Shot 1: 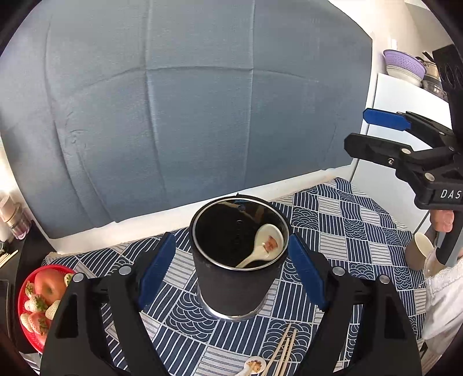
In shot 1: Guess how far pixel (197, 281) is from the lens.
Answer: 27.5 cm.
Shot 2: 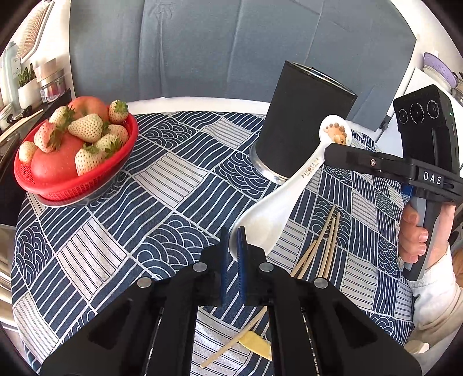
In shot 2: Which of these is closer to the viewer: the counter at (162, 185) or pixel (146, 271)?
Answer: Pixel (146, 271).
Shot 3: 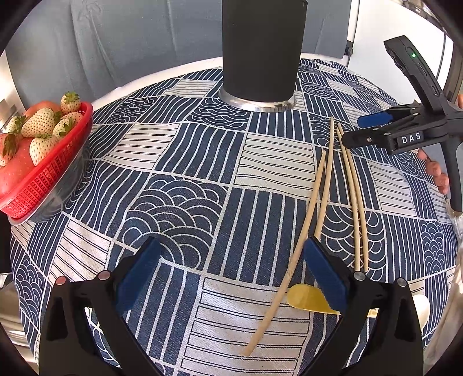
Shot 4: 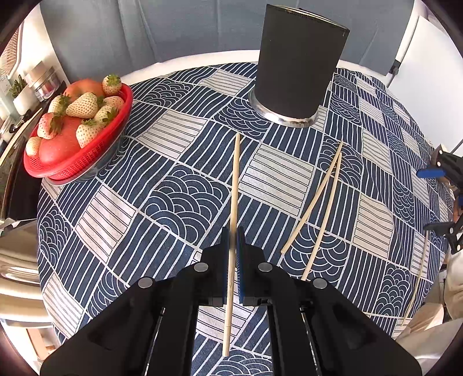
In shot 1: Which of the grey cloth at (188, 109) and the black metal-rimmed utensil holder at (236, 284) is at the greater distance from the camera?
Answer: The grey cloth.
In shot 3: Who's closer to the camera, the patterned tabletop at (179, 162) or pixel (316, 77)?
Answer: The patterned tabletop at (179, 162).
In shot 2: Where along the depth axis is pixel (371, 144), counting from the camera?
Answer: 49.6 cm.
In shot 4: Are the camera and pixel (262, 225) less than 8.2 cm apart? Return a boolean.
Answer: False
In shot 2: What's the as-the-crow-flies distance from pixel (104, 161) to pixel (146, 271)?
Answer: 11.4 cm.
